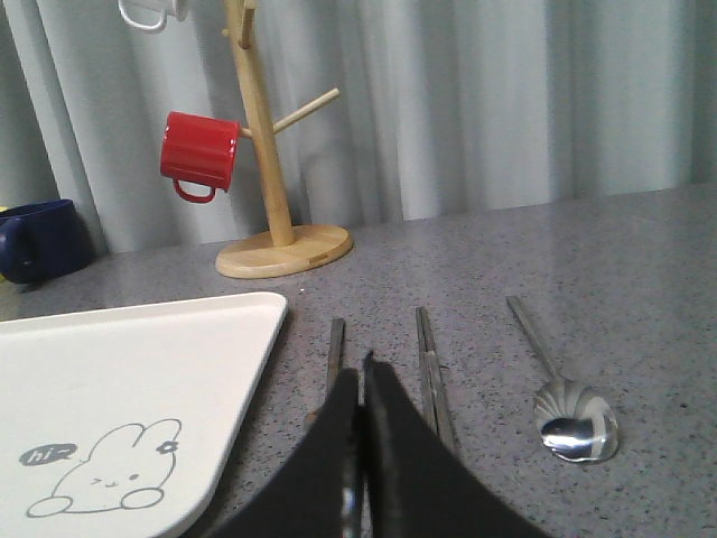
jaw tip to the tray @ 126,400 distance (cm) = 28.8
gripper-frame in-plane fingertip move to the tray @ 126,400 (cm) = left 15.1; down 14.0
